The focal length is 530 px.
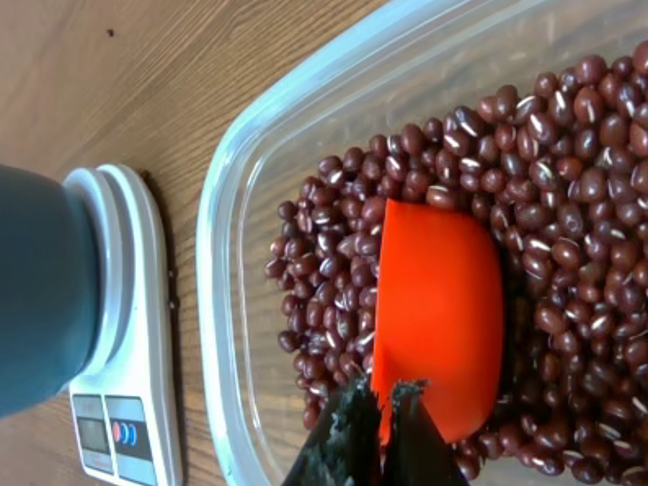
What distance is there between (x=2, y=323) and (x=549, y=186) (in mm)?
284

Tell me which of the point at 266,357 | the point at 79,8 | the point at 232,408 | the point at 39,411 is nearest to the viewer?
the point at 232,408

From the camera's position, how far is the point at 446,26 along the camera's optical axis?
9.9 cm

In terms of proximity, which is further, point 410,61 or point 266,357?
point 266,357

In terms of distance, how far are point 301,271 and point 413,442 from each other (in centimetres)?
10.2

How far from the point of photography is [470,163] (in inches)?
5.18

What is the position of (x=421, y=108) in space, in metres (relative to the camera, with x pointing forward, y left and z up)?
(0.132, -0.025, 0.034)

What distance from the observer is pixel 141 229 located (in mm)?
346

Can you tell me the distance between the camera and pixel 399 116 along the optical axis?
136mm

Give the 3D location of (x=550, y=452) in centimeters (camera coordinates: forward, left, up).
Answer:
(12.3, -5.4, -5.0)

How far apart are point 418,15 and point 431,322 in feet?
0.210

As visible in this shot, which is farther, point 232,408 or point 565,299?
point 232,408

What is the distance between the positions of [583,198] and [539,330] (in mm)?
36

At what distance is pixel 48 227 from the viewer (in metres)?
0.322

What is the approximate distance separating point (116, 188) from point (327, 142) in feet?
0.828

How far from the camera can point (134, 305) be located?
344 mm

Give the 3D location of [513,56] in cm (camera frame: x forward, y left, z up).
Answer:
(10.7, -4.0, 4.0)

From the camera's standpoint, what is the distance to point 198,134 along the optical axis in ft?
1.098

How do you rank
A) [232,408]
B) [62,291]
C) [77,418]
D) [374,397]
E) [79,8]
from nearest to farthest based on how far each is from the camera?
[374,397], [232,408], [62,291], [77,418], [79,8]

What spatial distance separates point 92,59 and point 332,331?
451 millimetres

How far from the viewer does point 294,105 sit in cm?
13.0

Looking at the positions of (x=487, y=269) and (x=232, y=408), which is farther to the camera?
(x=232, y=408)

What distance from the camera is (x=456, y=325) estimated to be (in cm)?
11.7
